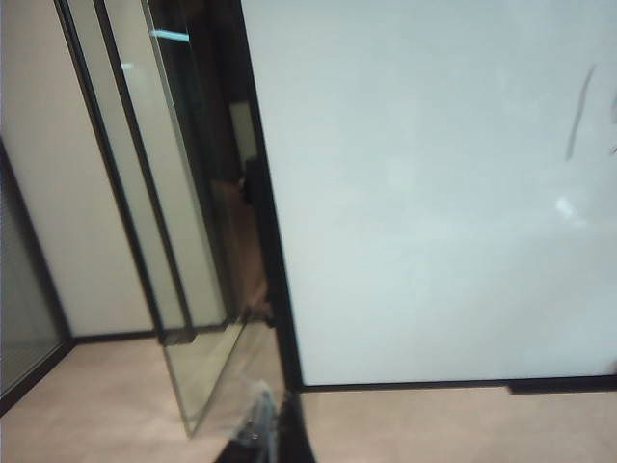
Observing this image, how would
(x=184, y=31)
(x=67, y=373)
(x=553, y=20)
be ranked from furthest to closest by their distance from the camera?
(x=67, y=373) → (x=184, y=31) → (x=553, y=20)

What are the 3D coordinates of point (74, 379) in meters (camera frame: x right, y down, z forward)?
(-1.298, 0.788, 2.360)

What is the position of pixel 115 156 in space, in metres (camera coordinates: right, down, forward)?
(-0.794, -0.299, 1.732)

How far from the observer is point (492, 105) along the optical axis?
643mm

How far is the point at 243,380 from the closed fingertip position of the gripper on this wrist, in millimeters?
2151

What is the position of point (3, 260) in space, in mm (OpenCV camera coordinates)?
(-1632, 147, 2286)

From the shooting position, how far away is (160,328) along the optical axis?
1736 mm

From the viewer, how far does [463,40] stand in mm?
617

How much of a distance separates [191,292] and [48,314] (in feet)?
3.013

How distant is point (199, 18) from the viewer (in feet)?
6.631

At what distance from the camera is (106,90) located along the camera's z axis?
1708 mm

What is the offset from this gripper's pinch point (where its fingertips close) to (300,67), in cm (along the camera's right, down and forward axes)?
(-1.6, -28.7, 56.4)

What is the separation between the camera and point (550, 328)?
0.760m

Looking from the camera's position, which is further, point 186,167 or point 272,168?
point 186,167

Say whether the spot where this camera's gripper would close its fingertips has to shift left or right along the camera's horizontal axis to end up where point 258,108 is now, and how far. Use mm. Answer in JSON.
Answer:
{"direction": "left", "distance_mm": 82}

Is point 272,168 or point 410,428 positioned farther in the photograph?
point 410,428

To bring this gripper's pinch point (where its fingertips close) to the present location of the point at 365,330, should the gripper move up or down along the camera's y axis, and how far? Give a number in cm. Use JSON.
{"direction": "down", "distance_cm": 14.2}

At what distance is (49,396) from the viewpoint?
2.236 meters

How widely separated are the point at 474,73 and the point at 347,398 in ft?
5.056

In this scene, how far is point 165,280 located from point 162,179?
20.74 inches

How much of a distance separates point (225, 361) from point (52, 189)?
4.203ft

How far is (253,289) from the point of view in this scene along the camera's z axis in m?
2.714

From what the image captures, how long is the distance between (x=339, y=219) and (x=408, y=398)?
1314 millimetres

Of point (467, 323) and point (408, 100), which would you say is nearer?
point (408, 100)

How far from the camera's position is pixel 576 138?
64.6 cm

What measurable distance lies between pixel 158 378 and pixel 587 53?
7.369 feet

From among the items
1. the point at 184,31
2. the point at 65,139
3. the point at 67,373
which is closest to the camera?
the point at 184,31
